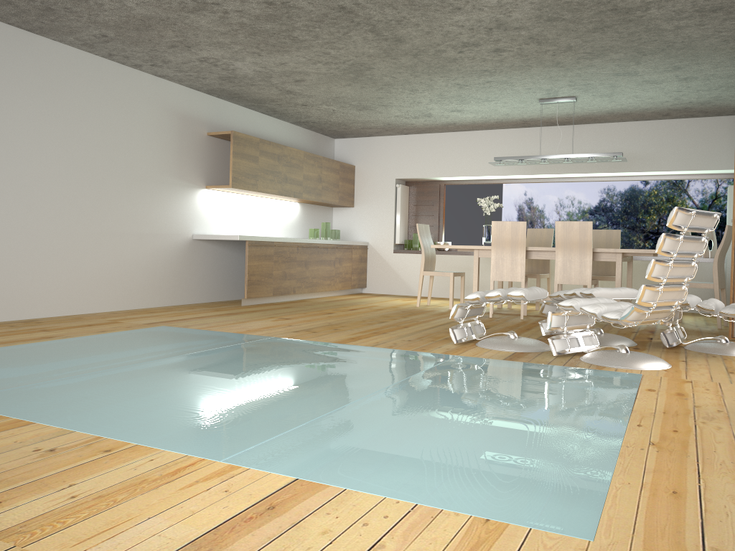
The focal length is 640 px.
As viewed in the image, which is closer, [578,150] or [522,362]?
[522,362]

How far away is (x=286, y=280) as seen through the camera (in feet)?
26.0

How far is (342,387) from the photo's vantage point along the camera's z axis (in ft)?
10.2

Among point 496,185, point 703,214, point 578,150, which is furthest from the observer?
point 496,185

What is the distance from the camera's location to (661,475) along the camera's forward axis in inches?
77.7

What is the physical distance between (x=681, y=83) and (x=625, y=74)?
713mm

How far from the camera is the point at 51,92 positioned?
561cm

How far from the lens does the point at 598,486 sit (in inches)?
73.5

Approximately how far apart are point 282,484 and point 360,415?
0.80m

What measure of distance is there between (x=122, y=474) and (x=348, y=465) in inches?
26.3

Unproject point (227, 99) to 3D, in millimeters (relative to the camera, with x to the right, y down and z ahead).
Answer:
(-1695, -1898, 7684)

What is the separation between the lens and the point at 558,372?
3.65 meters

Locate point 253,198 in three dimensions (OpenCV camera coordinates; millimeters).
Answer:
(-1495, -758, 8310)

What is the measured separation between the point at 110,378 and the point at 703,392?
298 cm

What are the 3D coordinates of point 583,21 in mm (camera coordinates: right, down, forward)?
(1635, -1778, 4806)

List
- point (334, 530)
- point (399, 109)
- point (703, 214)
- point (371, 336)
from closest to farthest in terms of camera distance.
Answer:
point (334, 530), point (703, 214), point (371, 336), point (399, 109)

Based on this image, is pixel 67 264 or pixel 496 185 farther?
pixel 496 185

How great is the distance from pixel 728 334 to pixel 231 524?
505 cm

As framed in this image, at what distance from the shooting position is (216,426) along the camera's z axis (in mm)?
2374

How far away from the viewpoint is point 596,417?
2653 mm

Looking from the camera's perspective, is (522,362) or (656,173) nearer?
(522,362)

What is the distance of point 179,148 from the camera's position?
706 cm

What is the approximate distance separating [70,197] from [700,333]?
5887mm
